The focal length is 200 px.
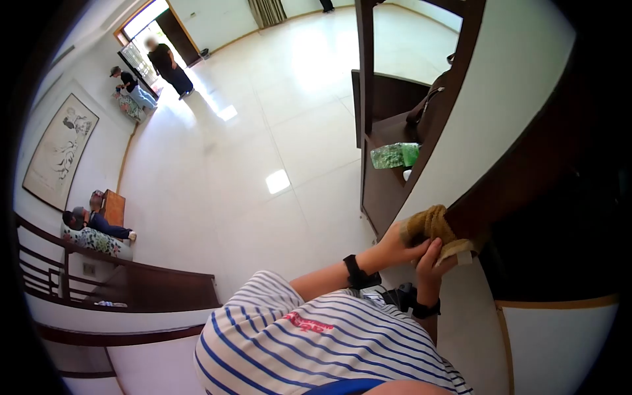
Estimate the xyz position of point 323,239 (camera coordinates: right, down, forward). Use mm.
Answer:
(10, 198, 1471)

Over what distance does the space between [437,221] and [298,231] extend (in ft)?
4.29

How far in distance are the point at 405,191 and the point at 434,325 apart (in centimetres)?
38.3

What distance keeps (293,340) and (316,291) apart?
0.597 ft

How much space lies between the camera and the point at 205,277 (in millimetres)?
1380

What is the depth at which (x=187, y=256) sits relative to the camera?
1.56m

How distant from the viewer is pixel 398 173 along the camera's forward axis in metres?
0.58

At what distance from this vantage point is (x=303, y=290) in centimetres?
35.7

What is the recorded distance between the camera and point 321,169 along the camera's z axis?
1.58m

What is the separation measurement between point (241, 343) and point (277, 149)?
1.80 metres

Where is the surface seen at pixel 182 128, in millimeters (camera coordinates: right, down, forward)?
(-2375, -1418, 2626)

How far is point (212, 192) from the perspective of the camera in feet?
5.80

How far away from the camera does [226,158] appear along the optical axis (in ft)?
6.13

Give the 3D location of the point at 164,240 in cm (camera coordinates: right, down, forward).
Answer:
(-168.6, 30.4, 165.5)

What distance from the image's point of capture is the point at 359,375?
0.495 feet

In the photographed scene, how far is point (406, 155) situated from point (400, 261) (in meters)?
0.38

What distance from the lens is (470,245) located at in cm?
22.3
